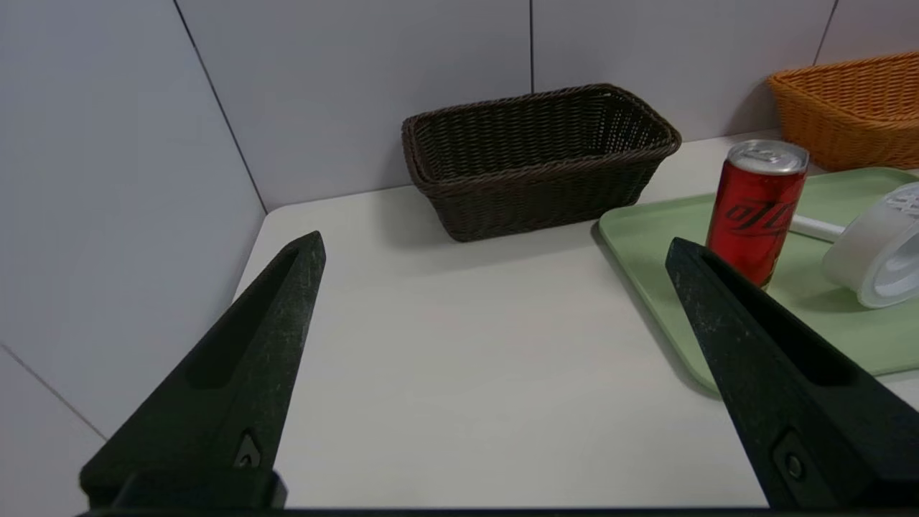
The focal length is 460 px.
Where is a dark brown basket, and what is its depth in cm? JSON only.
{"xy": [505, 156], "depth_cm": 64.8}
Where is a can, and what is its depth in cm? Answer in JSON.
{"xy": [764, 171], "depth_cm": 32.6}
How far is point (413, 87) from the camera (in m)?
0.60
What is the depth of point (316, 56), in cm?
56.3
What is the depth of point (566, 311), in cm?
44.9
